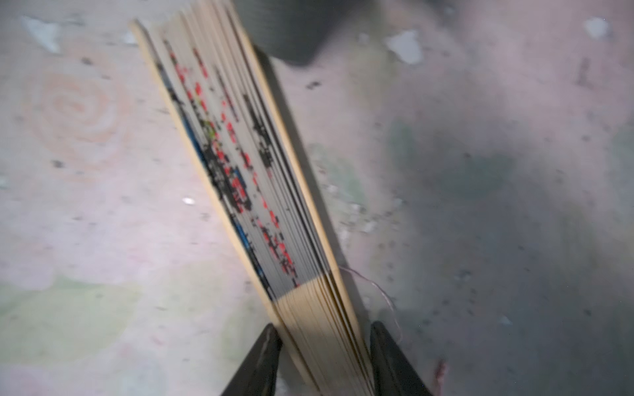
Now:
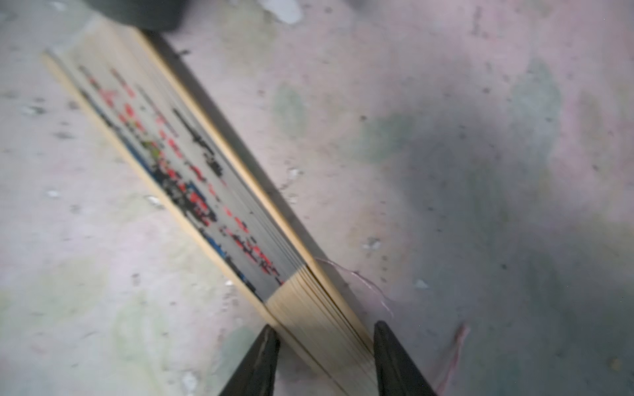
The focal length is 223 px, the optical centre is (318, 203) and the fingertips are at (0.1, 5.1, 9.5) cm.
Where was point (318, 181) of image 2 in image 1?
[420, 212]
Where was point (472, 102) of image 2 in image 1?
[571, 148]
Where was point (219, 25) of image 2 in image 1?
[348, 61]
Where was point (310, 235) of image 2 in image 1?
[406, 262]
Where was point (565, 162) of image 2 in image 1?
out of view
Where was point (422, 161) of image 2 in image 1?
[518, 201]
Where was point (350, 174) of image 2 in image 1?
[450, 207]
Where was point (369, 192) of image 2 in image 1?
[465, 226]
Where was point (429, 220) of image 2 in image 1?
[519, 259]
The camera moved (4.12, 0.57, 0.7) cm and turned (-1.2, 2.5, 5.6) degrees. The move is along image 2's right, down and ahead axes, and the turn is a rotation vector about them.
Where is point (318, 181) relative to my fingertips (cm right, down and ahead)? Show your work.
Match in image 1: (420, 212)
Lens distortion: small
With the camera's turn undone = (420, 212) rotated by (1.2, -2.5, -5.6) degrees = (409, 198)
Shift in x = 409 − 318 = 91 px
Pixels from centre = 409 − 318 = 91 px
Depth = (focal length × move right − pixels from centre × move ahead) ÷ shift = (223 × 4.12 − 91 × 0.7) ÷ 91 = (918.76 − 63.7) ÷ 91 = 855.06 ÷ 91 = 9.4 cm
Right of the camera = (x − centre x) × depth ÷ focal length = (318 − 318) × 9.4 ÷ 223 = 0.0 cm
Down from the camera = (y − centre y) × depth ÷ focal length = (181 − 203) × 9.4 ÷ 223 = -0.9 cm
Offset = (right, down, depth) − fingertips = (0.0, -0.9, 9.4) − (0.1, 5.1, 9.5) = (-0.1, -6.0, -0.1) cm
Between the fingers? no
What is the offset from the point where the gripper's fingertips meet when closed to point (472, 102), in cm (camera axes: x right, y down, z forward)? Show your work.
Match in image 1: (571, 148)
Lens distortion: small
With the camera's turn undone = (571, 148) rotated by (1.2, -2.5, -5.6) degrees = (545, 123)
Shift in x = 545 − 472 = 73 px
Pixels from centre = 545 − 318 = 227 px
Depth = (focal length × move right − pixels from centre × move ahead) ÷ shift = (223 × 4.12 − 227 × 0.7) ÷ 73 = (918.76 − 158.9) ÷ 73 = 759.86 ÷ 73 = 10.4 cm
Right of the camera ≈ 7.2 cm
Down from the camera ≈ -4.4 cm
Offset = (right, down, depth) − fingertips = (7.2, -4.4, 10.4) − (0.1, 5.1, 9.5) = (7.1, -9.5, 0.9) cm
Between the fingers? no
